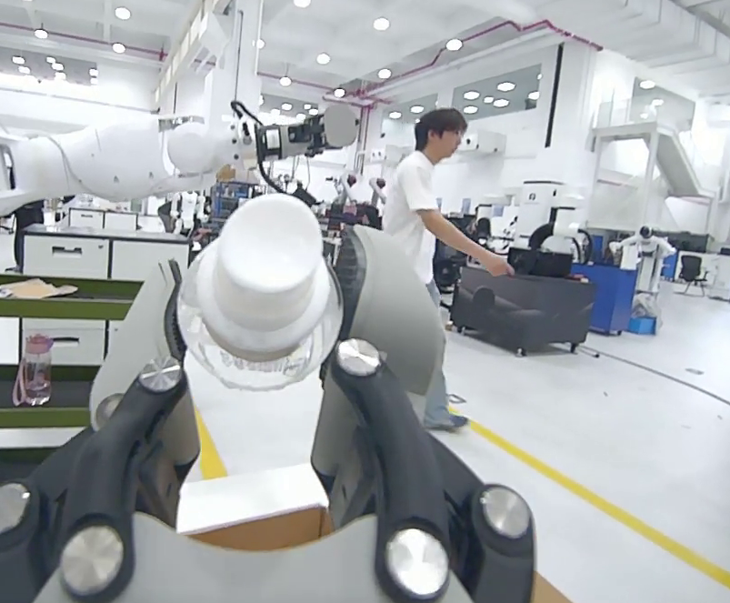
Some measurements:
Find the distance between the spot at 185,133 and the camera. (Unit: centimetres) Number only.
56
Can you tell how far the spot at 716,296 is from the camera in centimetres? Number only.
571
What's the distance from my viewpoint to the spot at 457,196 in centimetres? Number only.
648
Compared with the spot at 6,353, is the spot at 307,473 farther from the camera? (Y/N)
N.
